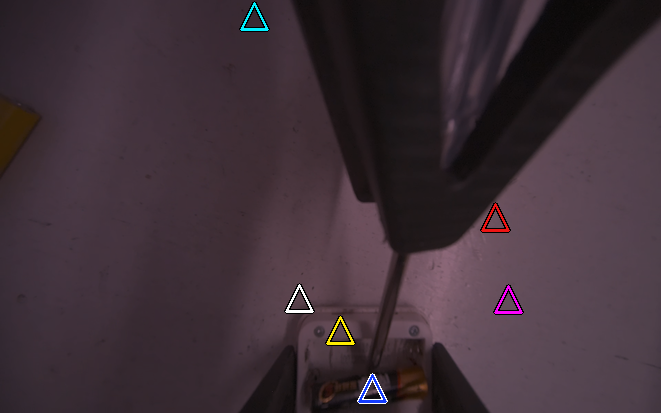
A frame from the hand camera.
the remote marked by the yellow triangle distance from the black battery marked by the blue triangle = 2.2 centimeters
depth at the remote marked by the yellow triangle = 9.1 centimeters
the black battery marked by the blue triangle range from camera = 8.7 centimeters
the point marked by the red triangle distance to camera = 10.6 centimeters
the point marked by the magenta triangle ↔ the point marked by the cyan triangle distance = 16.4 centimeters
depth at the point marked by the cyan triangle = 10.5 centimeters
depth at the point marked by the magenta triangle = 10.4 centimeters
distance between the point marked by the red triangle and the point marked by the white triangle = 9.3 centimeters
